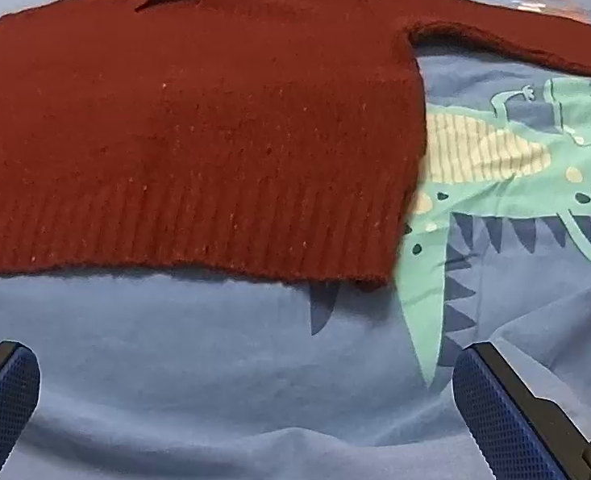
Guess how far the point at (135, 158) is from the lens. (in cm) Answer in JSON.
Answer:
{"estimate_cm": 33.0}
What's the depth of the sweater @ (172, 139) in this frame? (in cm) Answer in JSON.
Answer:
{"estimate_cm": 33.9}
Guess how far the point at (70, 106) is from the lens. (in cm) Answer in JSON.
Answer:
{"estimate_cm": 37.0}
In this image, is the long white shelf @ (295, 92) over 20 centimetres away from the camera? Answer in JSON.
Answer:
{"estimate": null}
